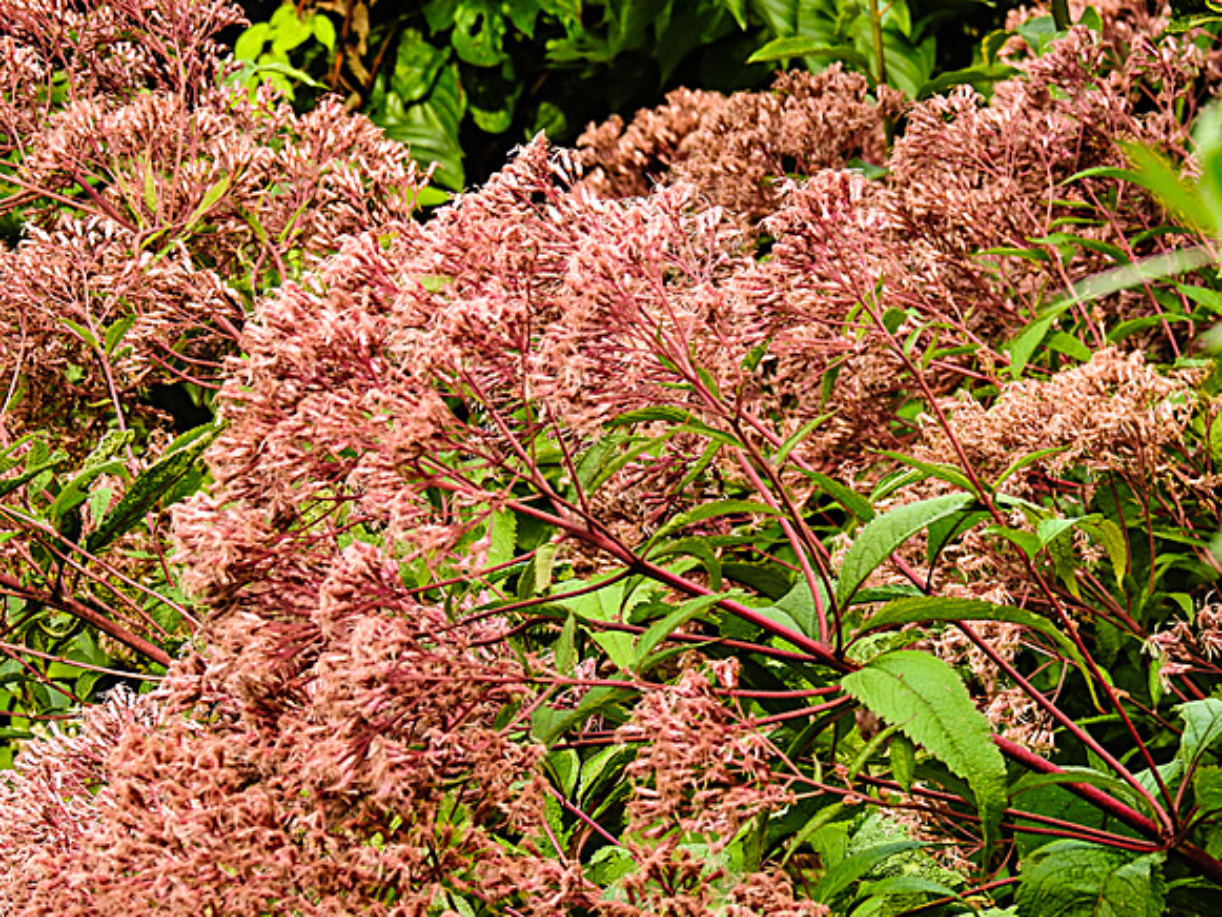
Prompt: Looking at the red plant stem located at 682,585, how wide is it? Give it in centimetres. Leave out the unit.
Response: 0.4

